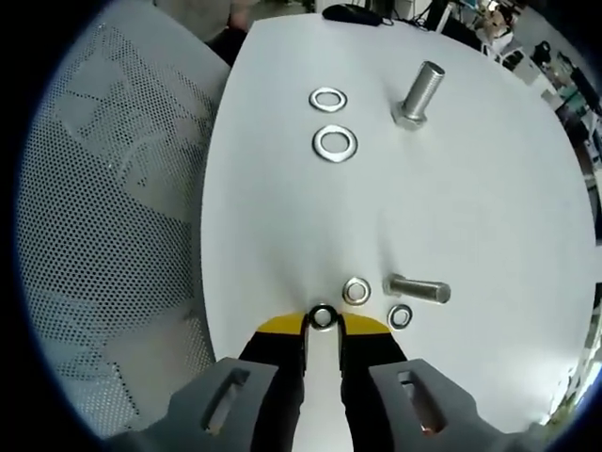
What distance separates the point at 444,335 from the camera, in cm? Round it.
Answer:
12
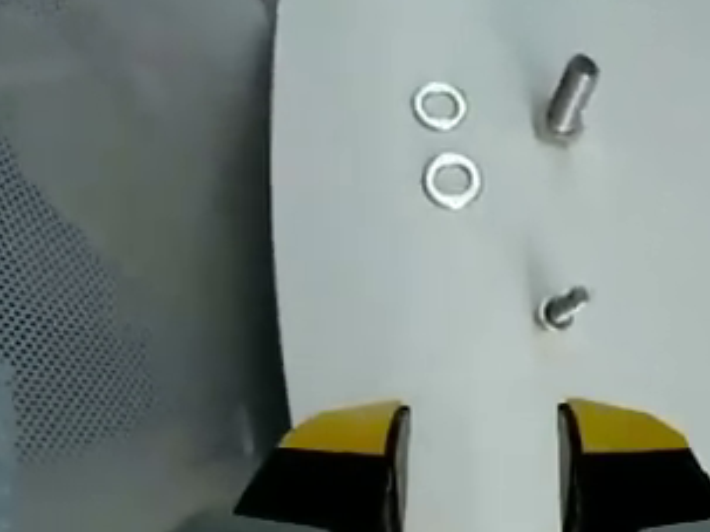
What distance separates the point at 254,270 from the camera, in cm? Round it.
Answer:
33
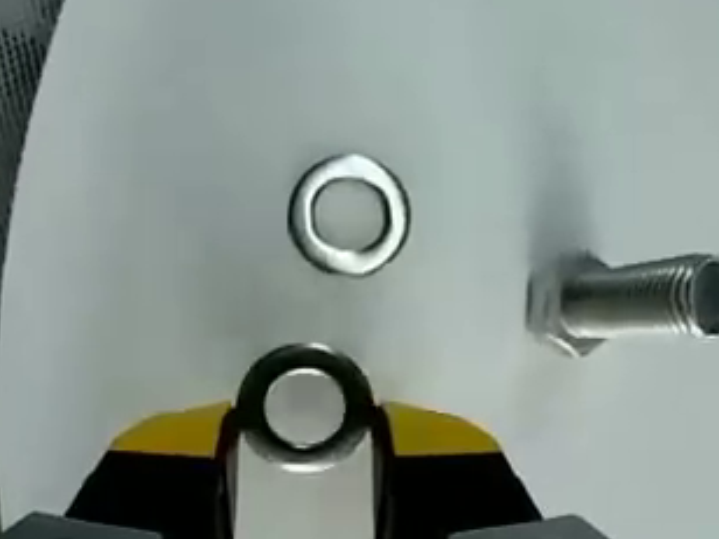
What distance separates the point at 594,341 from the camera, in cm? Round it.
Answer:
14
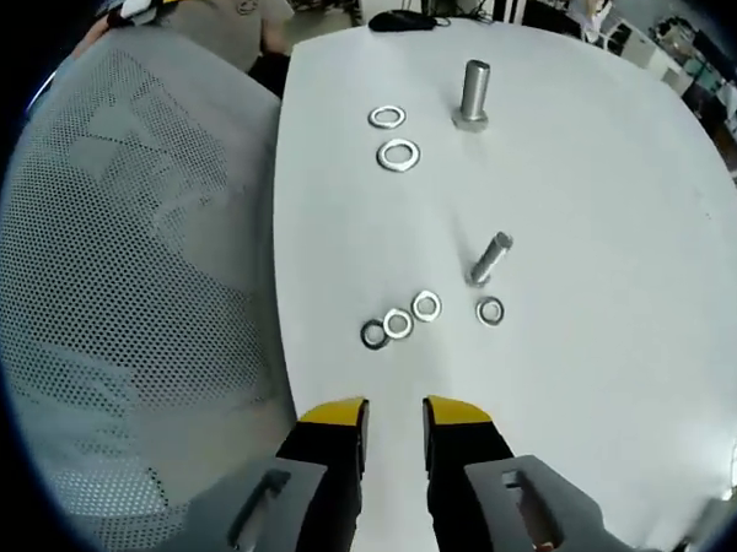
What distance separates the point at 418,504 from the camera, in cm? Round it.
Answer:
12
